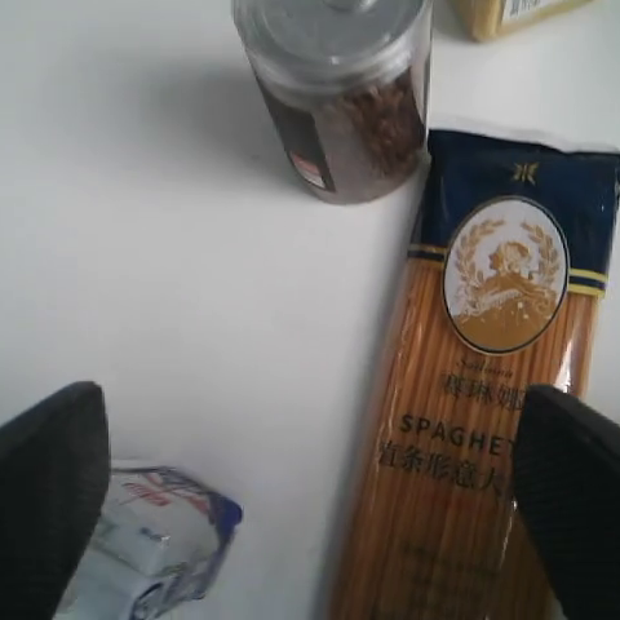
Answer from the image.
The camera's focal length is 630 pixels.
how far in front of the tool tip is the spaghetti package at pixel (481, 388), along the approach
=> 5.2 inches
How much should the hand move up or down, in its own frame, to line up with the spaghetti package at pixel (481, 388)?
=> down 2.3 inches
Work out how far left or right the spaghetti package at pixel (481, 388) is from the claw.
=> right 2.9 inches
